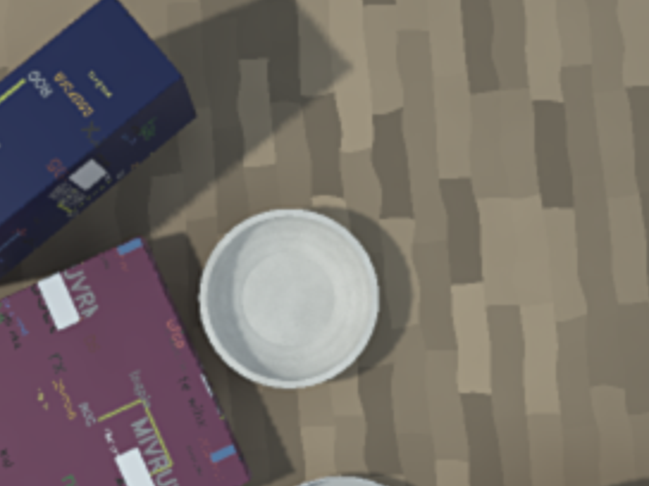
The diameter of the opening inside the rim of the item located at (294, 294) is 9cm.
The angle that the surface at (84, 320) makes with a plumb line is 90 degrees.
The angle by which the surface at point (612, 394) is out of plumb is 90 degrees.
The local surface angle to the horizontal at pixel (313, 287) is 0 degrees.
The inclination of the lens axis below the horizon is 85 degrees.
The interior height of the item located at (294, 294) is 2cm.
